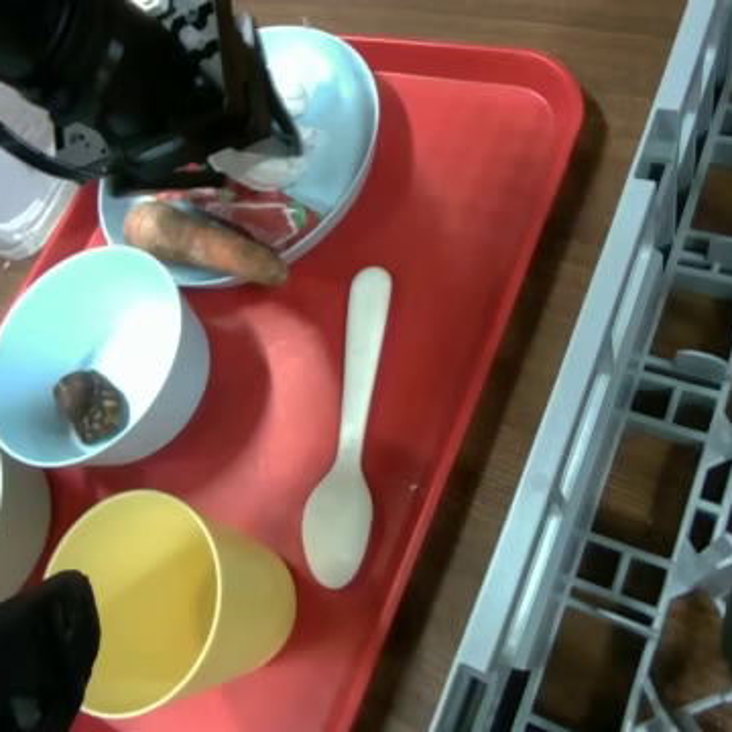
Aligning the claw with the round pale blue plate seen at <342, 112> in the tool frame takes 1.7in left and 1.8in up.
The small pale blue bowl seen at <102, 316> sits 12.9in from the gripper's fingertips.
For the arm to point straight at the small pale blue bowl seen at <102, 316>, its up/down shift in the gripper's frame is 2.2in down.
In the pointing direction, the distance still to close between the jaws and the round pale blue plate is 13.6in.
